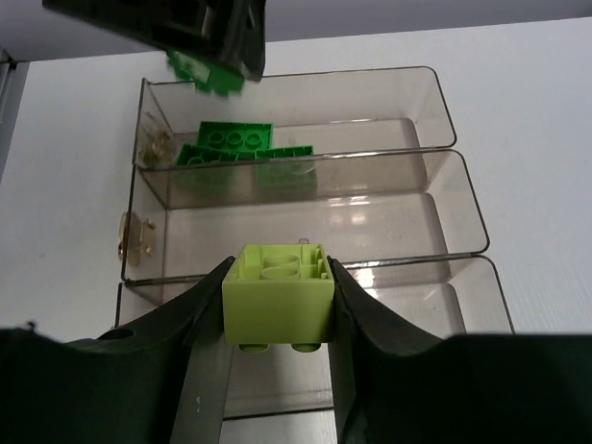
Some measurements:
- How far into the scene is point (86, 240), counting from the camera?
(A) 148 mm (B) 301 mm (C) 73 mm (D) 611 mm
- B
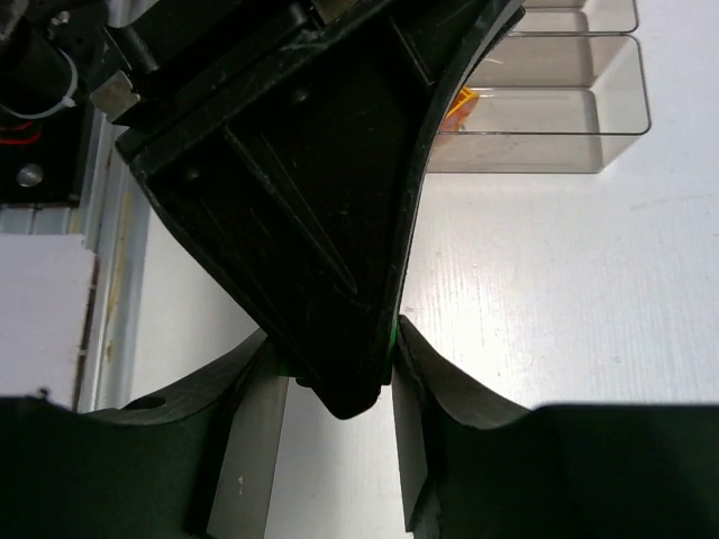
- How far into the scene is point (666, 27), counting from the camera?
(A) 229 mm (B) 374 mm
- B
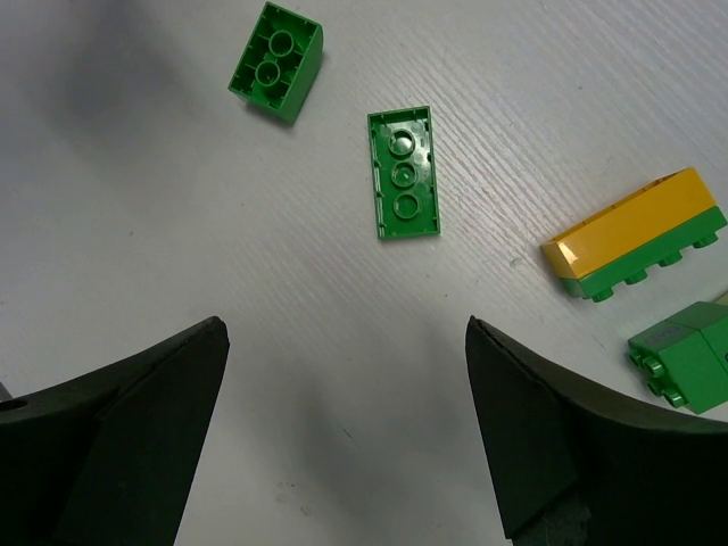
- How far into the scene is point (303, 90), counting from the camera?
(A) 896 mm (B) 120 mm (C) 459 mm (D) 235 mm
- D
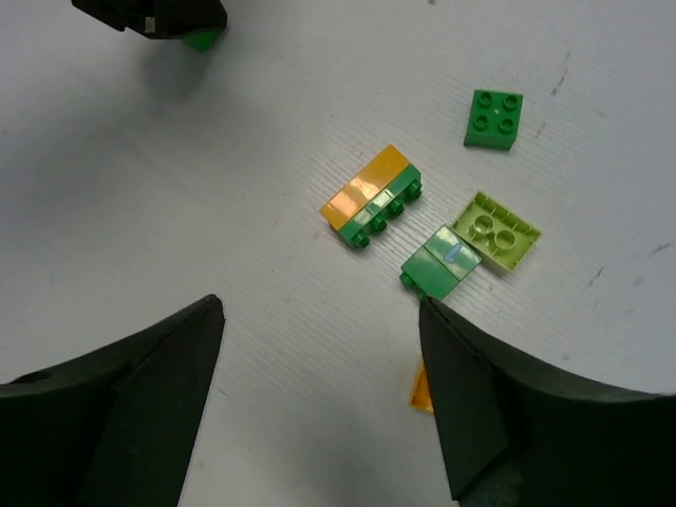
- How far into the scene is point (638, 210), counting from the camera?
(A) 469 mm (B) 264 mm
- B
